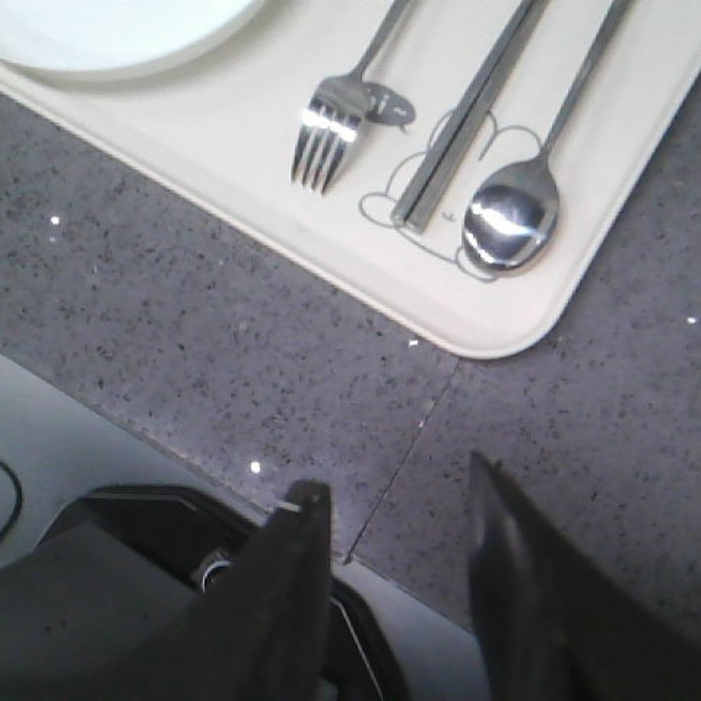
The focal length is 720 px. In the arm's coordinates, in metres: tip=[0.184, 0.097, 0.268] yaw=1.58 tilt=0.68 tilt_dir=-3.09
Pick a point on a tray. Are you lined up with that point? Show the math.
Tray: pixel (208, 124)
Going straight down, the gripper lands at: (422, 555)
Error right in the picture: about -0.088 m
Error up in the picture: about 0.184 m
Picture right, in the arm's axes = (cos(yaw), sin(yaw)) = (cos(1.58), sin(1.58)) = (-0.009, 1.000)
Picture up, in the arm's axes = (-sin(yaw), cos(yaw)) = (-1.000, -0.009)
Move = error right * picture right + error up * picture up = -0.088 * (-0.009, 1.000) + 0.184 * (-1.000, -0.009) = (-0.183, -0.090) m
New position = tip + move = (0.184, 0.097) + (-0.183, -0.090) = (0.001, 0.007) m
Distance to move = sqrt((-0.183)^2 + (-0.090)^2) = 0.204 m
Lined up (within 0.02 m)? 0.204 >= 0.02, so no
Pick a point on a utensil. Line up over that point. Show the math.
Utensil: pixel (412, 212)
Going straight down, the gripper lands at: (422, 555)
Error right in the picture: about 0.000 m
Error up in the picture: about 0.139 m
Picture right, in the arm's axes = (cos(yaw), sin(yaw)) = (cos(1.58), sin(1.58)) = (-0.009, 1.000)
Picture up, in the arm's axes = (-sin(yaw), cos(yaw)) = (-1.000, -0.009)
Move = error right * picture right + error up * picture up = 0.000 * (-0.009, 1.000) + 0.139 * (-1.000, -0.009) = (-0.139, -0.001) m
New position = tip + move = (0.184, 0.097) + (-0.139, -0.001) = (0.045, 0.096) m
Distance to move = sqrt((-0.139)^2 + (-0.001)^2) = 0.139 m
Lined up already (within 0.02 m)? 0.139 >= 0.02, so no
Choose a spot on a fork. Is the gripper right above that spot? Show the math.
Fork: pixel (341, 102)
Going straight down, the gripper lands at: (422, 555)
Error right in the picture: about -0.028 m
Error up in the picture: about 0.183 m
Picture right, in the arm's axes = (cos(yaw), sin(yaw)) = (cos(1.58), sin(1.58)) = (-0.009, 1.000)
Picture up, in the arm's axes = (-sin(yaw), cos(yaw)) = (-1.000, -0.009)
Move = error right * picture right + error up * picture up = -0.028 * (-0.009, 1.000) + 0.183 * (-1.000, -0.009) = (-0.183, -0.030) m
New position = tip + move = (0.184, 0.097) + (-0.183, -0.030) = (0.001, 0.067) m
Distance to move = sqrt((-0.183)^2 + (-0.030)^2) = 0.185 m
Lined up (within 0.02 m)? 0.185 >= 0.02, so no
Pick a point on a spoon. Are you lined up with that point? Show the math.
Spoon: pixel (508, 225)
Going straight down, the gripper lands at: (422, 555)
Error right in the picture: about 0.040 m
Error up in the picture: about 0.129 m
Picture right, in the arm's axes = (cos(yaw), sin(yaw)) = (cos(1.58), sin(1.58)) = (-0.009, 1.000)
Picture up, in the arm's axes = (-sin(yaw), cos(yaw)) = (-1.000, -0.009)
Move = error right * picture right + error up * picture up = 0.040 * (-0.009, 1.000) + 0.129 * (-1.000, -0.009) = (-0.129, 0.039) m
New position = tip + move = (0.184, 0.097) + (-0.129, 0.039) = (0.055, 0.136) m
Distance to move = sqrt((-0.129)^2 + 0.039^2) = 0.135 m
Lined up (within 0.02 m)? 0.135 >= 0.02, so no
